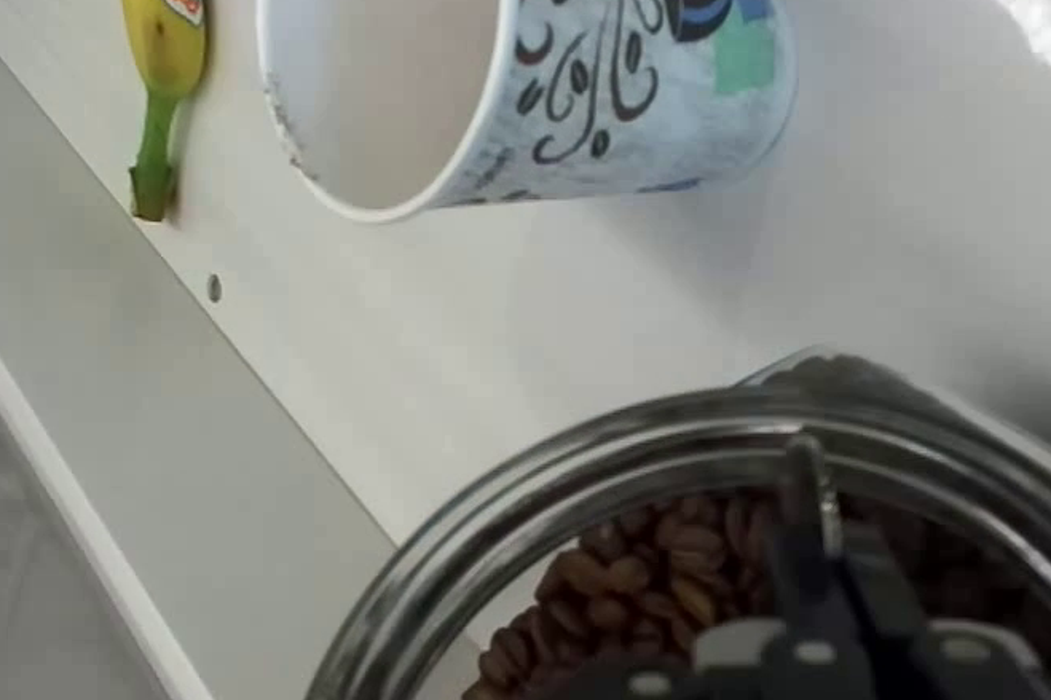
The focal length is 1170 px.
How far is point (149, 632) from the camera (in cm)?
38.9
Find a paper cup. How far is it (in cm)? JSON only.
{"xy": [520, 53], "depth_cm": 22.5}
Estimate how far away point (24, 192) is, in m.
0.567
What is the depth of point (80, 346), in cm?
48.7
